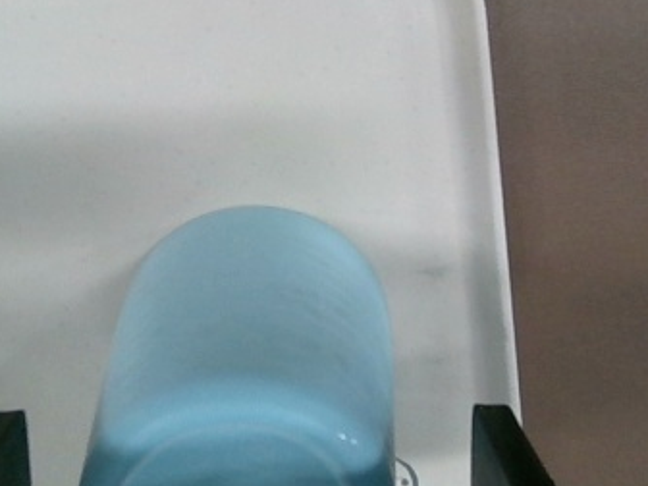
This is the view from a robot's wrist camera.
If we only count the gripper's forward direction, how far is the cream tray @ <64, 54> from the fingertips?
around 1.4 in
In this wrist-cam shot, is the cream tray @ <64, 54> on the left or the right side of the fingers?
left
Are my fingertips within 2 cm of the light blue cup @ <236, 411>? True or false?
false
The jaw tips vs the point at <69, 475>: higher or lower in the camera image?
higher
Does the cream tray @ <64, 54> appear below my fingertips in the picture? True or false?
false
